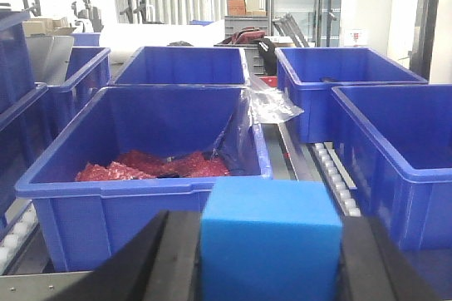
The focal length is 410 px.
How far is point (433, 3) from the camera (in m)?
1.218
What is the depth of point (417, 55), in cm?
132.6
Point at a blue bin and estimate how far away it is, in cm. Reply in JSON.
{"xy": [87, 219], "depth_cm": 58.5}
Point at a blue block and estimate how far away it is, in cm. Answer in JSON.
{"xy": [272, 233], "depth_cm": 9.4}
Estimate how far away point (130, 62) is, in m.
1.143
